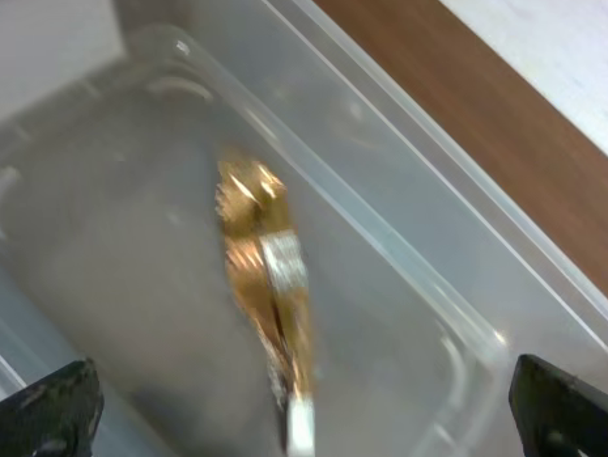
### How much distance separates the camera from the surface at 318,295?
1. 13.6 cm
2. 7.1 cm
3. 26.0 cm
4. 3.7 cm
3.

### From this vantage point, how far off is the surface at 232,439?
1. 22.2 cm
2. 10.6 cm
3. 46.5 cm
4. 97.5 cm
1.

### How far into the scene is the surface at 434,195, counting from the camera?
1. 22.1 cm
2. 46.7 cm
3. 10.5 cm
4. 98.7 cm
1.

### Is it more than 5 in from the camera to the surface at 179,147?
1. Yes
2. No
1.

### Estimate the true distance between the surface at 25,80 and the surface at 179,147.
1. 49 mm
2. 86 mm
2.

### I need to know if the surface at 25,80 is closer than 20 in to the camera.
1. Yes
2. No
1.

